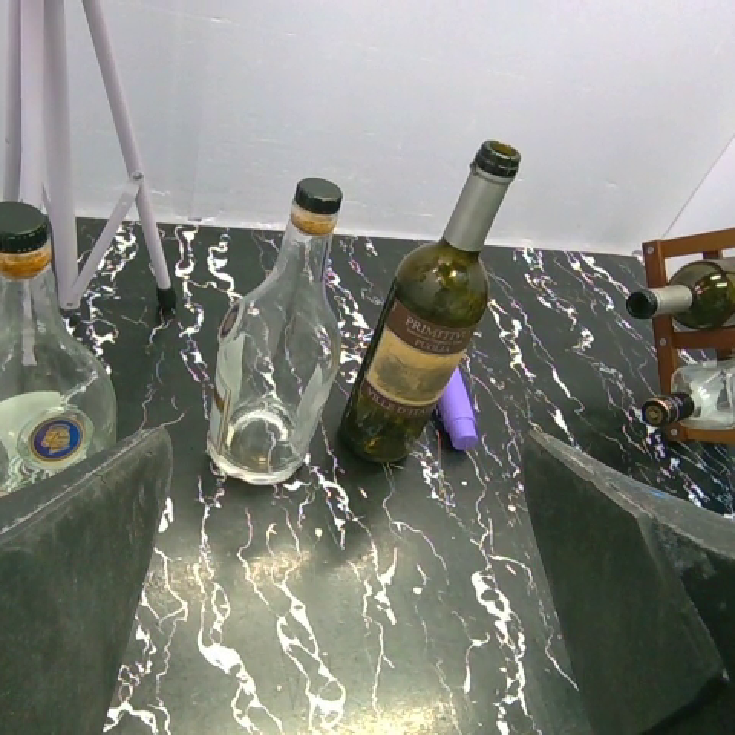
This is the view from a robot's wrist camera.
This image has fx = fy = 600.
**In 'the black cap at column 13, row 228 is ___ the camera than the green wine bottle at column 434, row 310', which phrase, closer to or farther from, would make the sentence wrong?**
farther from

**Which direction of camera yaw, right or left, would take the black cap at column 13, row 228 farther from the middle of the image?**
right

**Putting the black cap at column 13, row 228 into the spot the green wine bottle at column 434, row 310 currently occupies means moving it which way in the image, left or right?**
right

